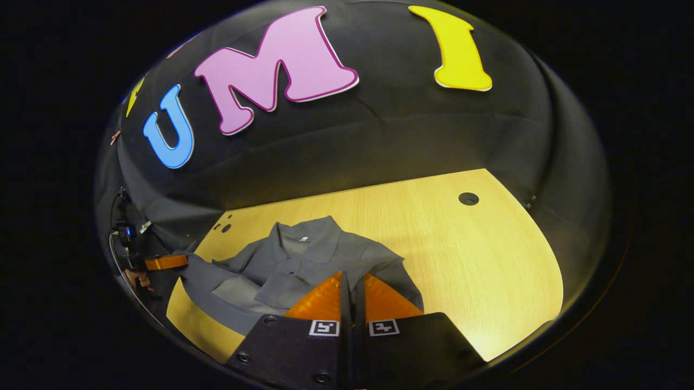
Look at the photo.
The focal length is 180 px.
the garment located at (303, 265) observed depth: 33.5 cm
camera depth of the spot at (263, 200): 56.0 cm
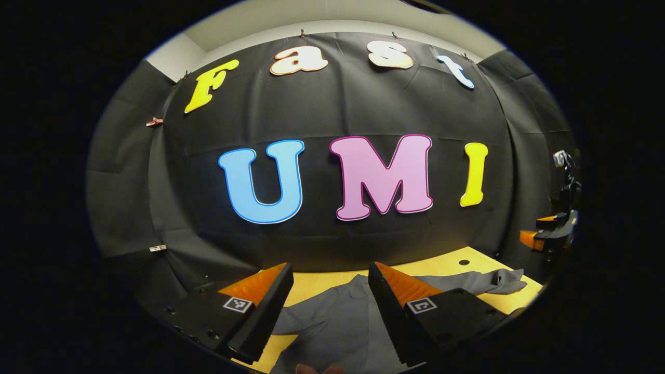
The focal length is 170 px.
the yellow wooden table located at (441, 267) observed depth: 53.2 cm
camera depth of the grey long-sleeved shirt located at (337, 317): 36.3 cm
